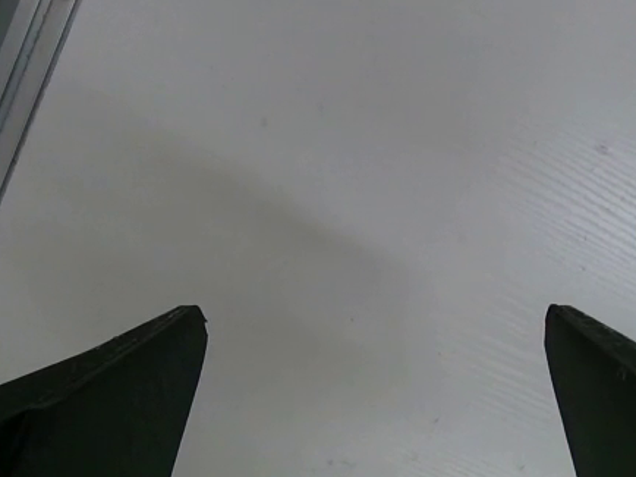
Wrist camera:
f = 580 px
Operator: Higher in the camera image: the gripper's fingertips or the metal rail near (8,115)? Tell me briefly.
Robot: The metal rail near (8,115) is higher in the camera image.
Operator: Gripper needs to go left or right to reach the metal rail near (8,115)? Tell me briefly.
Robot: Left.
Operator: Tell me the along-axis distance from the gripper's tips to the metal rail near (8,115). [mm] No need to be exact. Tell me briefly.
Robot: Roughly 146 mm ahead of the tips.
